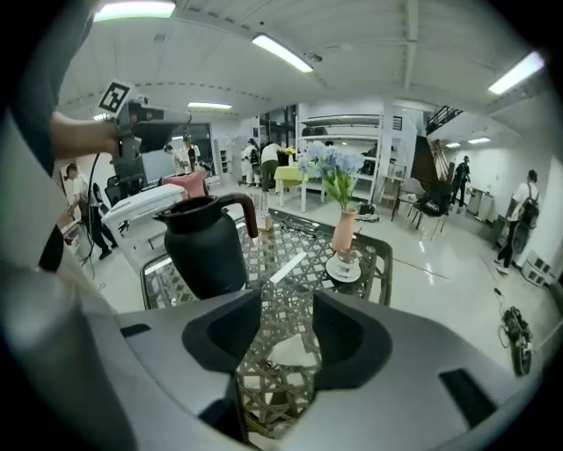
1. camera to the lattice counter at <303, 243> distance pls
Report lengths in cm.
About 43.4 cm.
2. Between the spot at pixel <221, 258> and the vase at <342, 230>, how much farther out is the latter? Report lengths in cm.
About 14.1 cm.
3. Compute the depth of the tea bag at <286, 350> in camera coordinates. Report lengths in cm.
About 17.8 cm.
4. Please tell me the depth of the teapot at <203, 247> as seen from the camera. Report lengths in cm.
About 17.5 cm.
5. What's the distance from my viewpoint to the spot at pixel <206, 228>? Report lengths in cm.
About 18.2 cm.
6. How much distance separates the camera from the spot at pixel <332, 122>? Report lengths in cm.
About 253.2 cm.
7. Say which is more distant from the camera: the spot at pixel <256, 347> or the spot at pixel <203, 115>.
The spot at pixel <203, 115>.
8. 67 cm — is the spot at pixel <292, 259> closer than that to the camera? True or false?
True.
